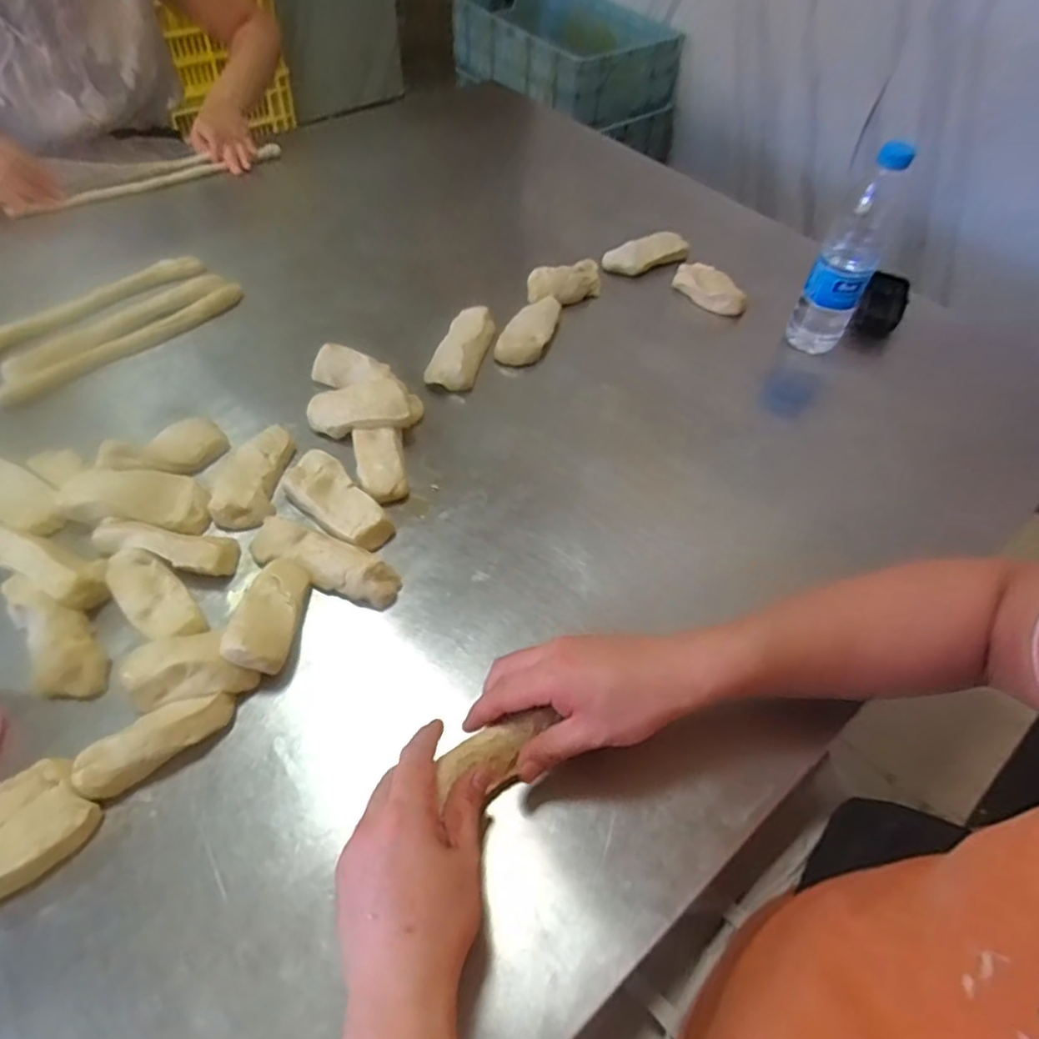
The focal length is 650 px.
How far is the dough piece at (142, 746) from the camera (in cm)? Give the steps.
Opposite edges: (74, 790), (230, 694)
Actual size ≈ 13.4 cm
Apparent size = √((230 − 74)² + (790 − 694)²) = 183 px
Depth = focal length × actual size / apparent size = 650 × 13.4 / 183 = 47.6 cm
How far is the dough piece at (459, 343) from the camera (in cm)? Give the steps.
Opposite edges: (480, 305), (445, 390)
Actual size ≈ 11.1 cm
Apparent size = √((480 − 445)² + (390 − 305)²) = 92 px
Depth = focal length × actual size / apparent size = 650 × 11.1 / 92 = 78.4 cm
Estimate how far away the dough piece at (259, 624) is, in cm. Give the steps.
Opposite edges: (290, 559), (246, 669)
Actual size ≈ 9.6 cm
Apparent size = √((290 − 246)² + (669 − 559)²) = 118 px
Depth = focal length × actual size / apparent size = 650 × 9.6 / 118 = 52.9 cm
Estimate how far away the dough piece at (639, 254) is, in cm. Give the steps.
Opposite edges: (601, 269), (686, 241)
Actual size ≈ 12.7 cm
Apparent size = √((686 − 601)² + (269 − 241)²) = 89 px
Depth = focal length × actual size / apparent size = 650 × 12.7 / 89 = 92.8 cm
